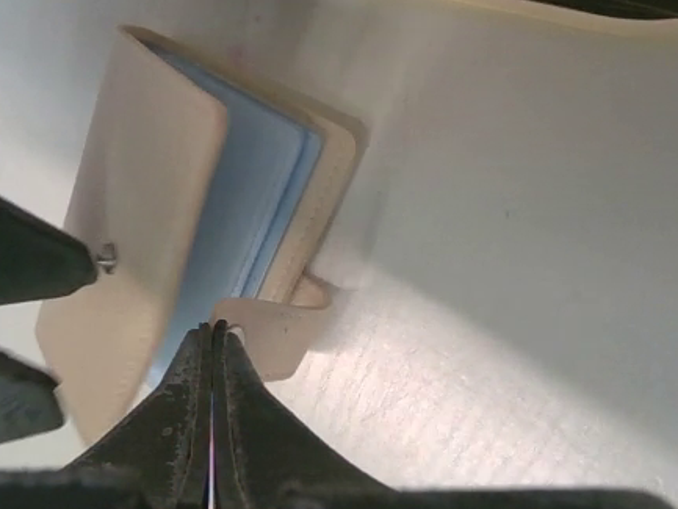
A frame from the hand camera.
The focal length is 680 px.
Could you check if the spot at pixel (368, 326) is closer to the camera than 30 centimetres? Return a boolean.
True
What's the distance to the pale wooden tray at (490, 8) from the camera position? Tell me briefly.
About 11.7 centimetres from the camera.
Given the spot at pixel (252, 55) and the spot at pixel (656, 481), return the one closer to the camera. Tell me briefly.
The spot at pixel (656, 481) is the nearer one.
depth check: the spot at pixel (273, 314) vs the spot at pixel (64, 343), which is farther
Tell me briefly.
That's the spot at pixel (64, 343).
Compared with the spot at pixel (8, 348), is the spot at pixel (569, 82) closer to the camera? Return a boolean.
True
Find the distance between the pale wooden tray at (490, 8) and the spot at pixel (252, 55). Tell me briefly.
I get 8.6 centimetres.
